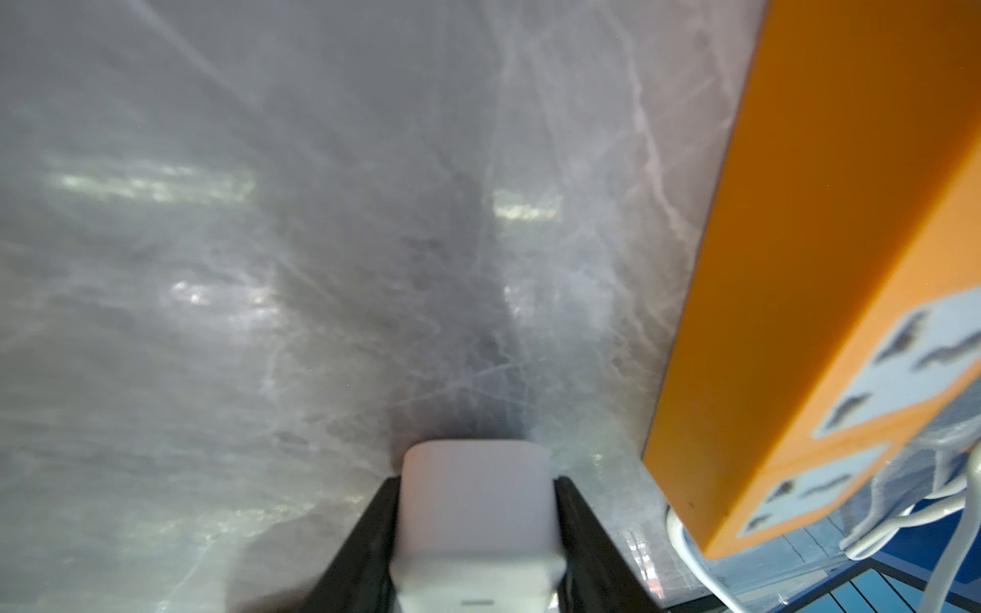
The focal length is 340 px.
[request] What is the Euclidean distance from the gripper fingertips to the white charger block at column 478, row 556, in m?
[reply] 0.023 metres
